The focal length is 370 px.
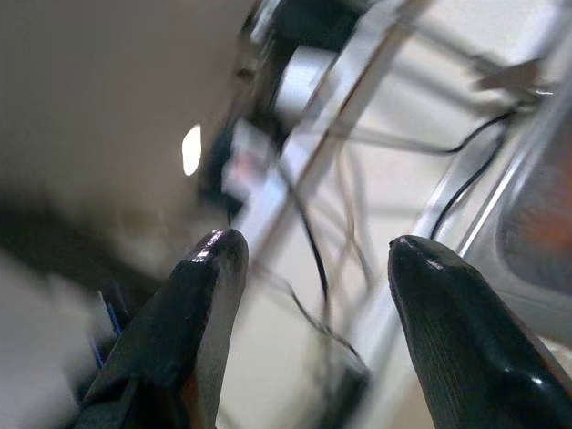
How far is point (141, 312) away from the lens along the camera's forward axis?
68 millimetres

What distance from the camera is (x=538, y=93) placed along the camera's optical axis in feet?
1.39

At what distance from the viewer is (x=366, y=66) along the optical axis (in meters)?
0.52

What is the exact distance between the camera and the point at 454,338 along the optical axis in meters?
0.07

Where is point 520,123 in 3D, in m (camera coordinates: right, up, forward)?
(0.279, 0.109, 0.434)

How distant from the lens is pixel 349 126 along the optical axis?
52.0 centimetres

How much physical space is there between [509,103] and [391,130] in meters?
0.15

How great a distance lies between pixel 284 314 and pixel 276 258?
7.6 cm

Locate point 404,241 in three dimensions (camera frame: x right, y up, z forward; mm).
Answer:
(31, -7, 95)

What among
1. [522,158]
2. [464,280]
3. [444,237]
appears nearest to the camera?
[464,280]

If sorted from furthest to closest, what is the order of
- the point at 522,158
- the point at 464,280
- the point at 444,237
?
the point at 444,237
the point at 522,158
the point at 464,280

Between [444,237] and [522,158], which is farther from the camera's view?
[444,237]

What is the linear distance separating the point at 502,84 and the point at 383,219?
21.3cm

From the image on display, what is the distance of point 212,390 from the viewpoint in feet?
0.23

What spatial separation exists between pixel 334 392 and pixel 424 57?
470mm

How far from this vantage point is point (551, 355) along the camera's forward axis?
6.1 cm

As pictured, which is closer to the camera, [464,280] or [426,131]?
[464,280]

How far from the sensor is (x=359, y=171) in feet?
1.69

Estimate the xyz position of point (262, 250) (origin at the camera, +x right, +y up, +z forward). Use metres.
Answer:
(-0.032, -0.049, 0.507)

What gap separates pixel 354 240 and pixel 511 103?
0.26 meters

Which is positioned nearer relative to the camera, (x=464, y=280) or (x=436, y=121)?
(x=464, y=280)

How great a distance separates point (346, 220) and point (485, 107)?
24.2 cm

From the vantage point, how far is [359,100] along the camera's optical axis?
0.52 meters
